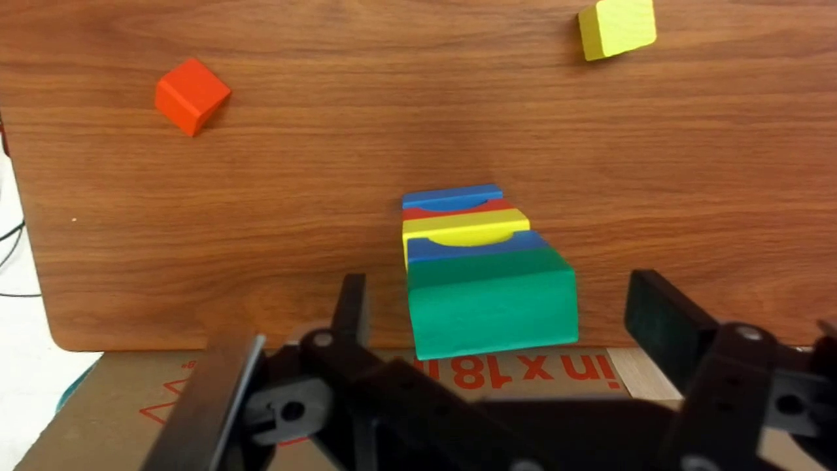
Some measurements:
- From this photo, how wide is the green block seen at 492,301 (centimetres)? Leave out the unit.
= 4
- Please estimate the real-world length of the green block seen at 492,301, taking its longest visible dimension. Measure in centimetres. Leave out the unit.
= 6
